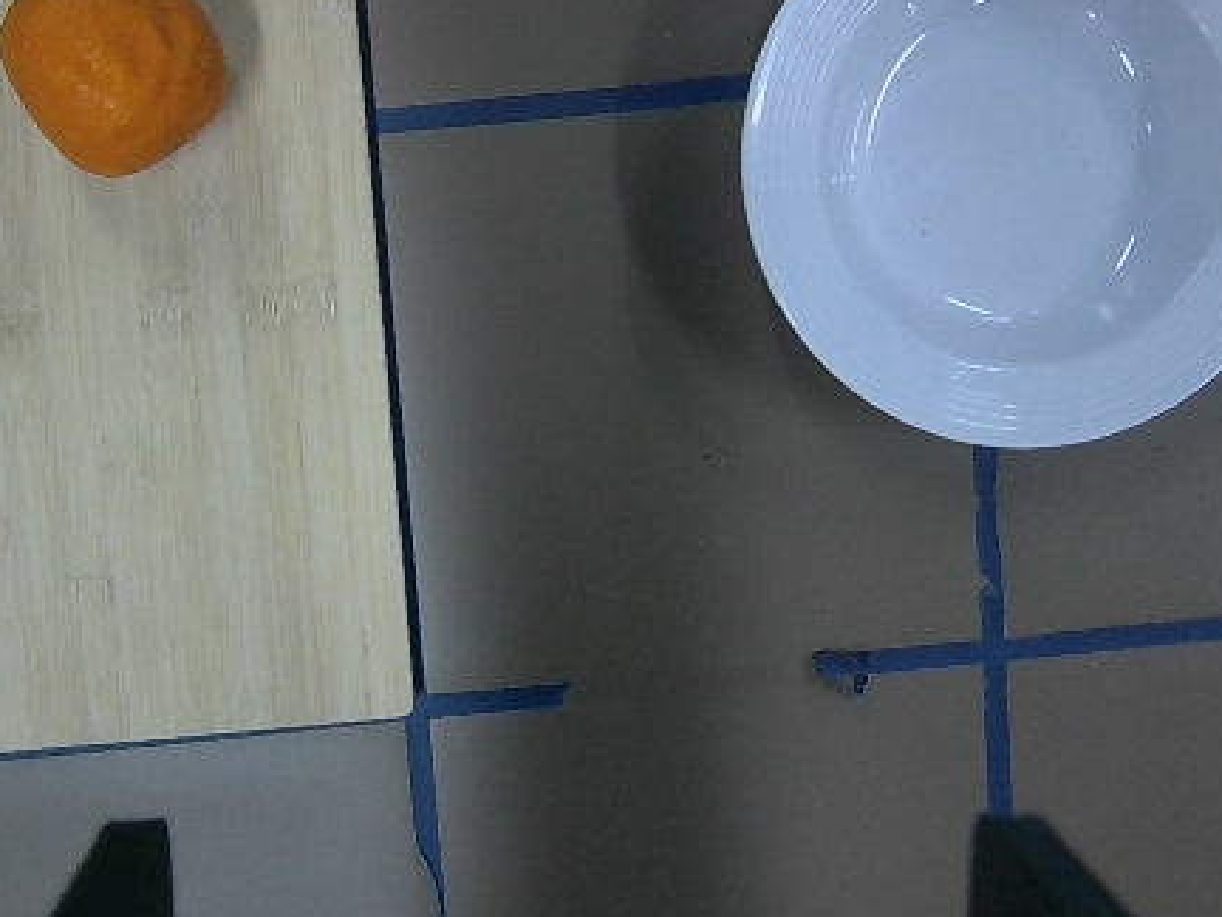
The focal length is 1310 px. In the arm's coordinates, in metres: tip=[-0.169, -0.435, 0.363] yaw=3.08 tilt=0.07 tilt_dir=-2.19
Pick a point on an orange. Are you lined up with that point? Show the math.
Orange: at (106, 43)
Where the gripper would land: (464, 471)
Error right in the picture ≈ -0.116 m
Error up in the picture ≈ 0.154 m
Picture right, in the arm's axes = (cos(yaw), sin(yaw)) = (cos(3.08), sin(3.08)) = (-0.998, 0.062)
Picture up, in the arm's axes = (-sin(yaw), cos(yaw)) = (-0.062, -0.998)
Move = error right * picture right + error up * picture up = -0.116 * (-0.998, 0.062) + 0.154 * (-0.062, -0.998) = (0.106, -0.161) m
Goal = tip + move = (-0.169, -0.435) + (0.106, -0.161) = (-0.063, -0.596) m
Length of the move = sqrt(0.106^2 + (-0.161)^2) = 0.193 m
Lined up (within 0.02 m)? 0.193 >= 0.02, so no
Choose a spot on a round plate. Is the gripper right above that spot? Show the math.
Round plate: at (1036, 108)
Where the gripper would land: (464, 471)
Error right in the picture ≈ 0.228 m
Error up in the picture ≈ 0.139 m
Picture right, in the arm's axes = (cos(yaw), sin(yaw)) = (cos(3.08), sin(3.08)) = (-0.998, 0.062)
Picture up, in the arm's axes = (-sin(yaw), cos(yaw)) = (-0.062, -0.998)
Move = error right * picture right + error up * picture up = 0.228 * (-0.998, 0.062) + 0.139 * (-0.062, -0.998) = (-0.236, -0.125) m
Goal = tip + move = (-0.169, -0.435) + (-0.236, -0.125) = (-0.405, -0.560) m
Length of the move = sqrt((-0.236)^2 + (-0.125)^2) = 0.267 m
Lined up (within 0.02 m)? 0.267 >= 0.02, so no
